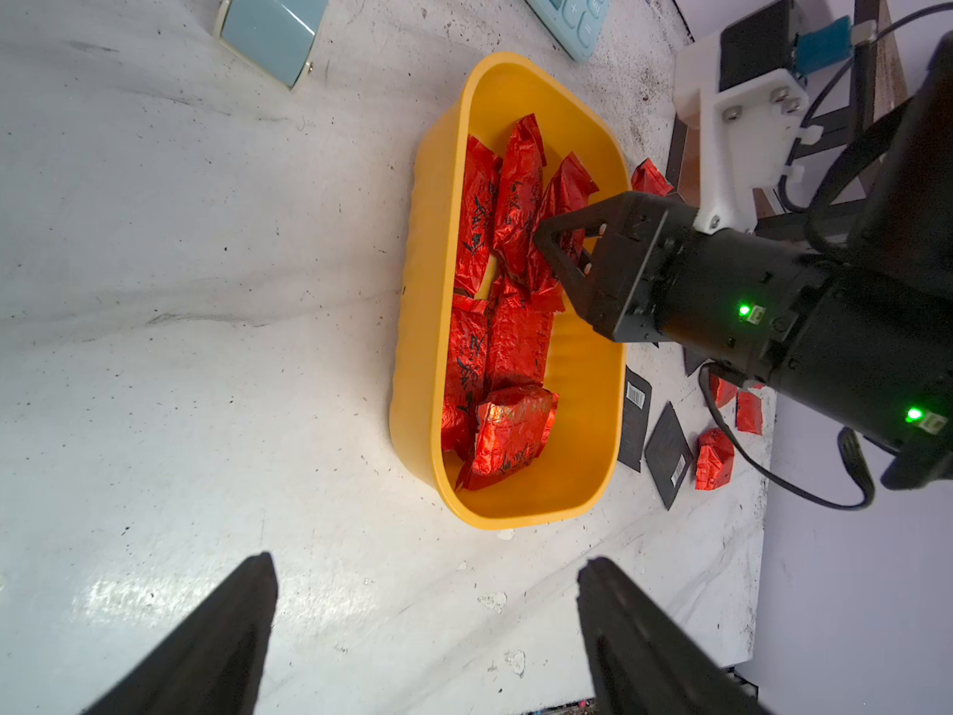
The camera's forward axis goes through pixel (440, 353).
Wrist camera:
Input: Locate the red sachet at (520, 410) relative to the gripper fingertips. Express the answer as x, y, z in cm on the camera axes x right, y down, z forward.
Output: (5.5, -1.6, 15.6)
